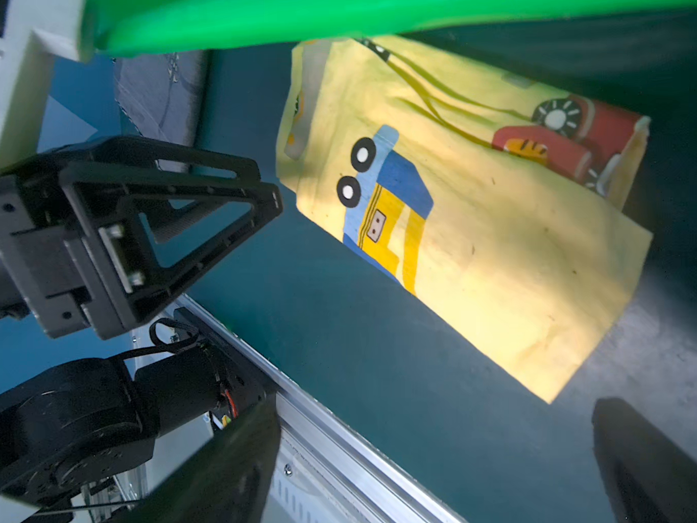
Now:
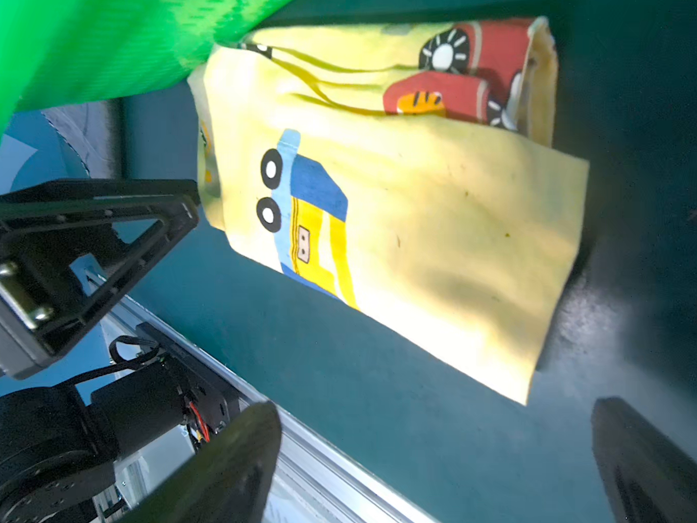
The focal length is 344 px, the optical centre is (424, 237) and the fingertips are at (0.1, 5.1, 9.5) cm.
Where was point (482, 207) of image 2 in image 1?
[558, 245]
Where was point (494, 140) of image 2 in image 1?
[585, 198]
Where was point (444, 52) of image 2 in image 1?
[557, 115]
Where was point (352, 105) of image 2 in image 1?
[461, 128]
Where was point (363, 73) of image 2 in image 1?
[477, 106]
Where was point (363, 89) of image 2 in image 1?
[475, 119]
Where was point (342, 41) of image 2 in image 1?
[462, 71]
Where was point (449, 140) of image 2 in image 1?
[546, 187]
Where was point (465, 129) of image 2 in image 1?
[562, 182]
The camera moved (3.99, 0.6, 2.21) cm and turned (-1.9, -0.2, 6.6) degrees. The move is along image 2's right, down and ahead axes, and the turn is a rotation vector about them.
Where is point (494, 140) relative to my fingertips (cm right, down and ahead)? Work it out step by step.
In image 1: (585, 198)
Lens distortion: small
Corrected for the turn = (585, 198) rotated by (1.9, 0.2, -6.6) degrees = (581, 168)
Disparity in x = 581 - 494 = 87 px
Pixels from centre = 581 - 424 = 157 px
Depth = (focal length * move right - pixels from centre * move ahead) / disparity = (344 * 3.99 - 157 * 2.21) / 87 = (1372.56 - 346.97) / 87 = 1025.59 / 87 = 11.8 cm
Right of the camera ≈ 2.4 cm
Down from the camera ≈ -3.1 cm
From the fingertips = (right, down, depth) - fingertips = (2.4, -3.1, 11.8) - (0.1, 5.1, 9.5) = (2.3, -8.2, 2.3) cm
Would closing now pinch that exact spot? no
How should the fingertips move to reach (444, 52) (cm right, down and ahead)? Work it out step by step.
In image 1: (557, 115)
Lens distortion: small
Corrected for the turn = (557, 115) rotated by (1.9, 0.2, -6.6) degrees = (544, 87)
Disparity in x = 544 - 444 = 100 px
Pixels from centre = 544 - 424 = 120 px
Depth = (focal length * move right - pixels from centre * move ahead) / disparity = (344 * 3.99 - 120 * 2.21) / 100 = (1372.56 - 265.2) / 100 = 1107.36 / 100 = 11.1 cm
Right of the camera ≈ 0.6 cm
Down from the camera ≈ -5.5 cm
From the fingertips = (right, down, depth) - fingertips = (0.6, -5.5, 11.1) - (0.1, 5.1, 9.5) = (0.5, -10.6, 1.6) cm
Would closing now pinch that exact spot? no
